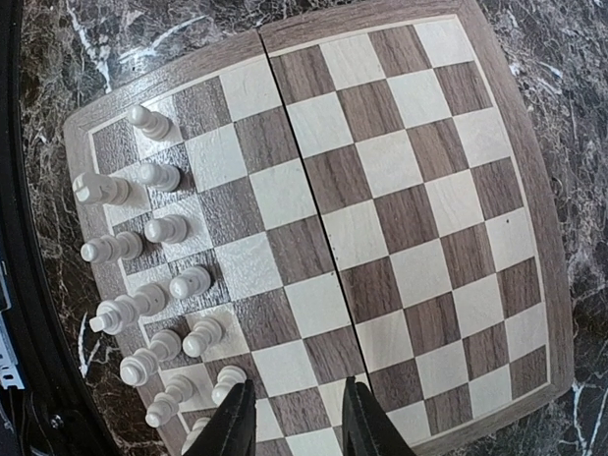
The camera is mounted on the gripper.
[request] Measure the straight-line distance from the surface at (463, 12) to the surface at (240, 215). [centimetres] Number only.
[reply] 19
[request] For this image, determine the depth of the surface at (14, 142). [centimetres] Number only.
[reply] 20
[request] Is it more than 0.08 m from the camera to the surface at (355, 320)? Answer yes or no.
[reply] Yes
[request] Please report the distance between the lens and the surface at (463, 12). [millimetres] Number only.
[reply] 166
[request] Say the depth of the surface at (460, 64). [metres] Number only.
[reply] 0.17
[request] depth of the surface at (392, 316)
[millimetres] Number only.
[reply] 173
